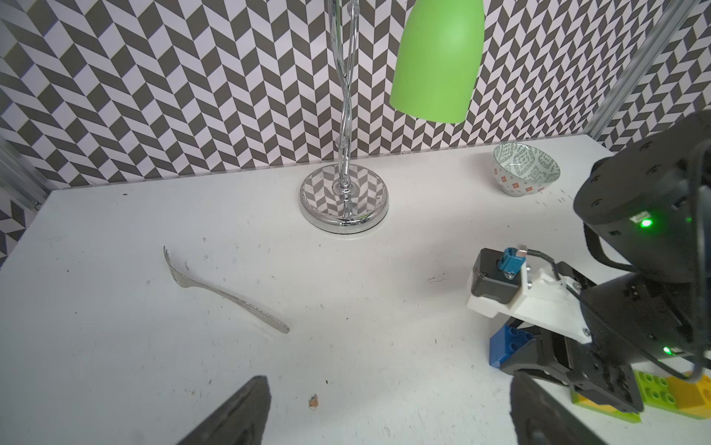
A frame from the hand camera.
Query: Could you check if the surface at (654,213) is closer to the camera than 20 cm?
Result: Yes
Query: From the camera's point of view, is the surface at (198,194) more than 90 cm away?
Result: No
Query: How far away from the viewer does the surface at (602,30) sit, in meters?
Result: 0.491 m
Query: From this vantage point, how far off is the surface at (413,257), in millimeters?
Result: 354 mm
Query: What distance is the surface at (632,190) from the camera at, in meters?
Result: 0.138 m
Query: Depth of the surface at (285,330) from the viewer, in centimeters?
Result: 27.2 cm
